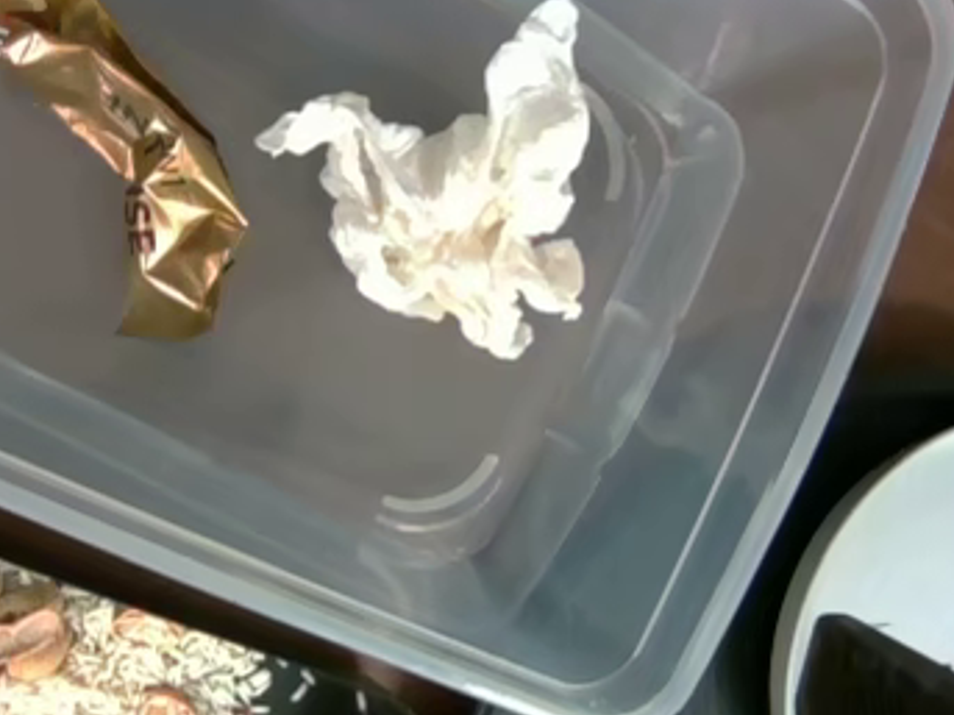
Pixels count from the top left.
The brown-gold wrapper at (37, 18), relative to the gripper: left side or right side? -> left
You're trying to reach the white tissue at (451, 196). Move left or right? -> right
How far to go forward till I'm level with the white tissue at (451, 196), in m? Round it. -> 0.16 m
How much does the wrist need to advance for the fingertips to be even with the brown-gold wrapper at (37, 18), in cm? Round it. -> 17 cm
